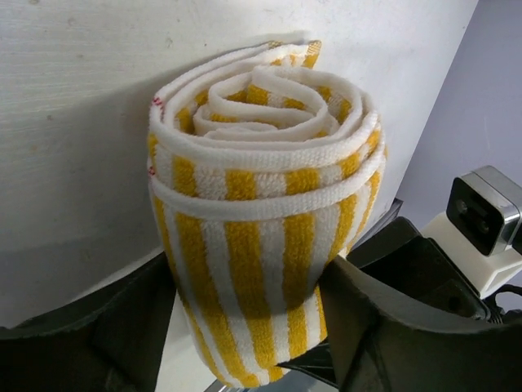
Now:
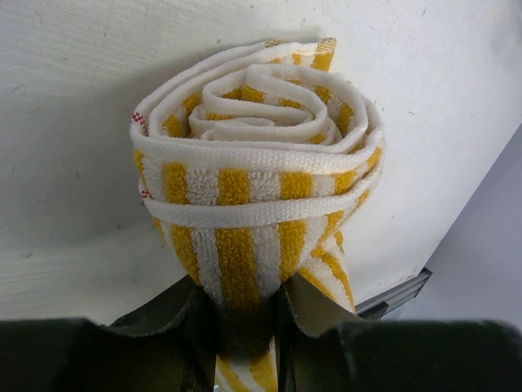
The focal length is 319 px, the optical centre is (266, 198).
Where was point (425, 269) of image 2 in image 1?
[396, 199]
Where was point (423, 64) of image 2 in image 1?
[345, 23]
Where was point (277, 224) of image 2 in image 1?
moved
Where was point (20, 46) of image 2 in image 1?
out of view
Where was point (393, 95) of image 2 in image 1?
[318, 70]
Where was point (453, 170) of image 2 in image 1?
[404, 108]
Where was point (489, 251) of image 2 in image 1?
[452, 169]
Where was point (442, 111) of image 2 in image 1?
[379, 60]
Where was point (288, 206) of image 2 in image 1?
moved
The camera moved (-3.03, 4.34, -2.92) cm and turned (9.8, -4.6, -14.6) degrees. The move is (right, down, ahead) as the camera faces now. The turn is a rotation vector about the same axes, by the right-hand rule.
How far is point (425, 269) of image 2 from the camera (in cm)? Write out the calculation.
Same point in image 1: (396, 199)
Lens distortion: small
Corrected for the turn = (396, 199) rotated by (-9.8, 4.6, 14.6) degrees = (418, 293)
Shift in y = 293 − 269 = 24 px
Pixels from centre = 293 − 198 = 95 px
Depth = (focal length × move down − pixels from centre × move ahead) / shift = (319 × 4.34 − 95 × (-2.92)) / 24 = (1384.46 − (-277.4)) / 24 = 1661.86 / 24 = 69.2 cm
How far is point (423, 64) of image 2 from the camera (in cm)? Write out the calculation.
Same point in image 1: (345, 23)
Lens distortion: small
Corrected for the turn = (345, 23) rotated by (-9.8, 4.6, 14.6) degrees = (400, 111)
Shift in y = 111 − 64 = 47 px
Pixels from centre = 111 − 198 = -87 px
Depth = (focal length × move down − pixels from centre × move ahead) / shift = (319 × 4.34 − (-87) × (-2.92)) / 47 = (1384.46 − 254.04) / 47 = 1130.42 / 47 = 24.1 cm
